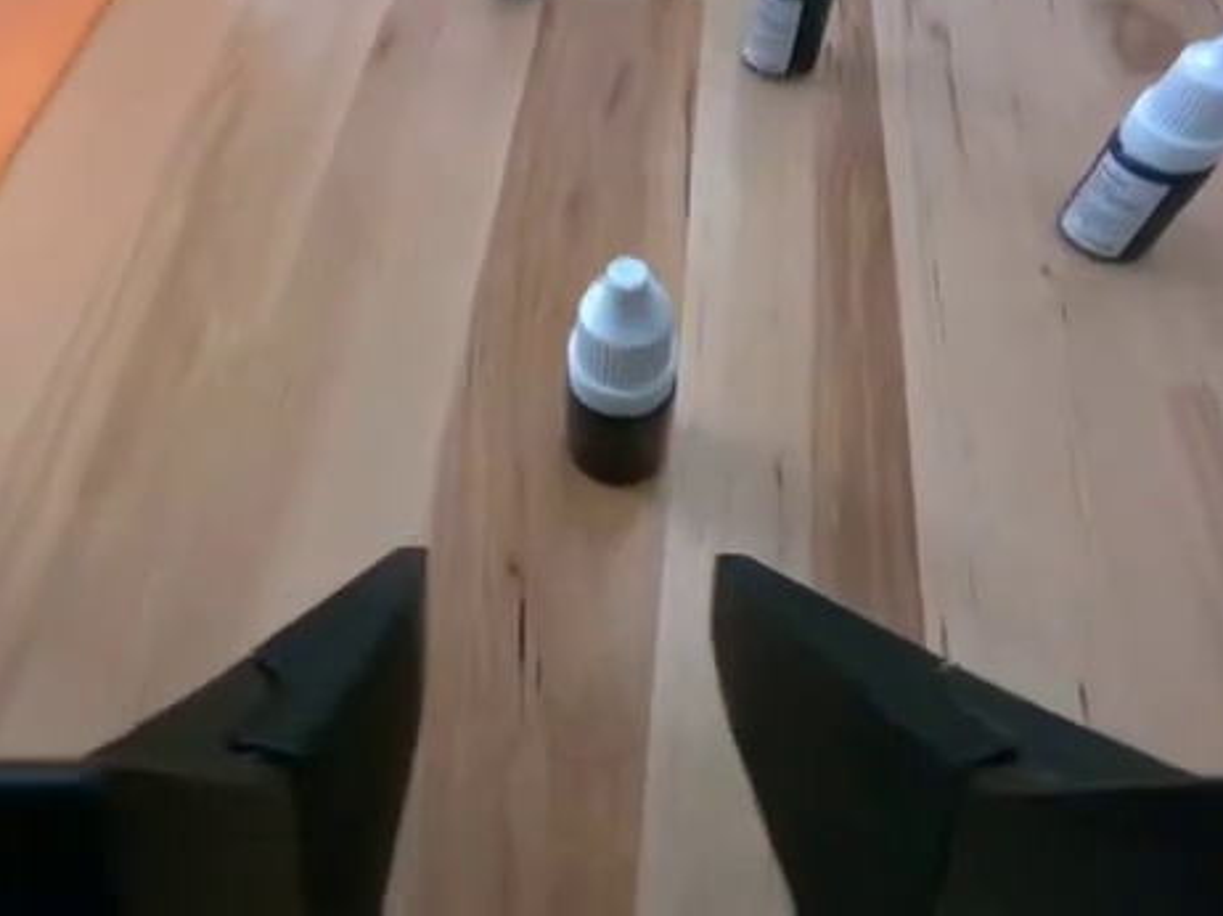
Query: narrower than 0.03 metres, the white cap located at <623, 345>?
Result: yes
